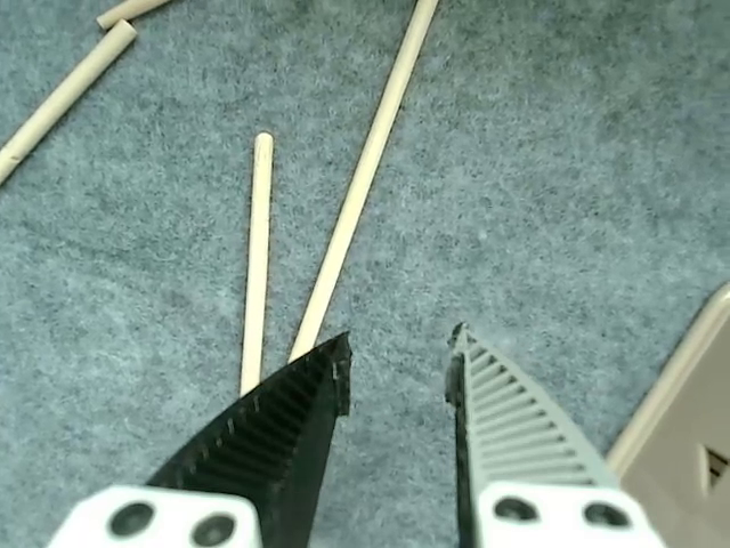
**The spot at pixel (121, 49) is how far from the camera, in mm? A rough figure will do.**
151 millimeters

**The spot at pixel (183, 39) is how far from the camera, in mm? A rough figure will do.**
152 millimeters

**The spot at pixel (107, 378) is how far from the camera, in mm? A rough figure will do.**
155 millimeters

